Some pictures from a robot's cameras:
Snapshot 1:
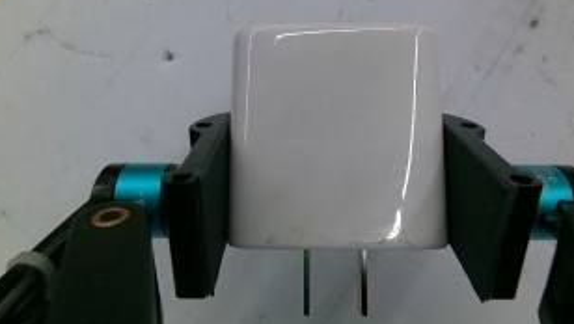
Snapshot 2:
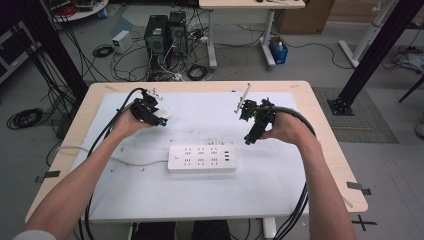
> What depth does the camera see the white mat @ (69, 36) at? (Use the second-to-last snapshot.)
7.1 inches
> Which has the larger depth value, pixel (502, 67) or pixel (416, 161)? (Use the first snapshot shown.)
Pixel (502, 67)
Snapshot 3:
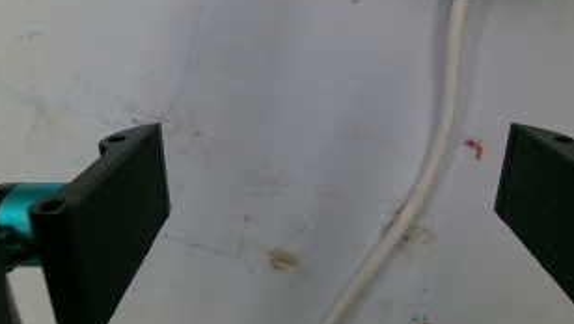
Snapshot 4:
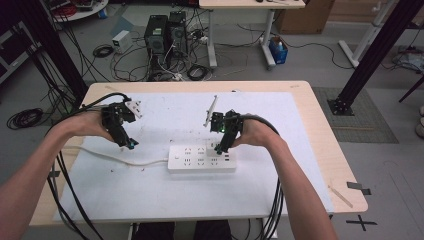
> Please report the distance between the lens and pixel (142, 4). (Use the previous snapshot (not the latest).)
8.3 inches
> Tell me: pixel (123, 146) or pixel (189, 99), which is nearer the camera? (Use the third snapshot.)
Pixel (123, 146)
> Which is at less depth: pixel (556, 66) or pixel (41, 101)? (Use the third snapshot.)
Pixel (556, 66)
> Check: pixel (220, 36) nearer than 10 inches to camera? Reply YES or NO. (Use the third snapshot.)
YES
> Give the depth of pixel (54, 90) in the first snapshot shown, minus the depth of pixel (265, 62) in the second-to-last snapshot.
-1.2 inches
